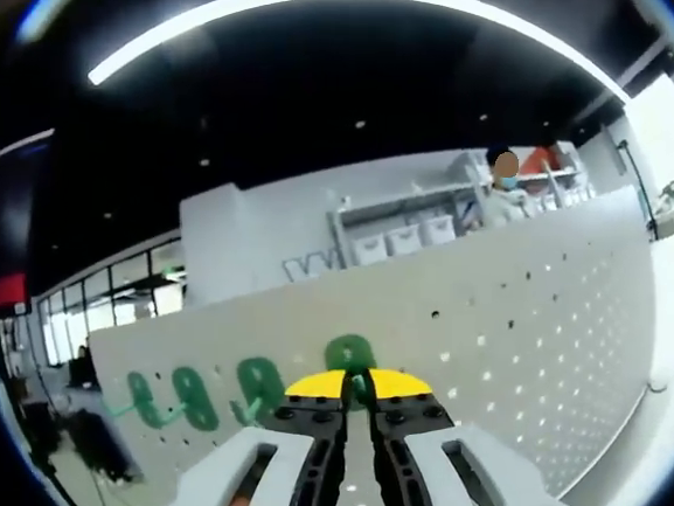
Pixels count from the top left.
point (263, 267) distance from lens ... 2.57 meters.
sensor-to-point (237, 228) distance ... 2.46 meters.
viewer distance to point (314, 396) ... 0.08 meters.
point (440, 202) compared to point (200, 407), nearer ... Point (200, 407).
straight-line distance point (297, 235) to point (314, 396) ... 2.62 meters.
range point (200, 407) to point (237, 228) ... 2.55 meters.
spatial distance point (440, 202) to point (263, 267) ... 2.09 meters.
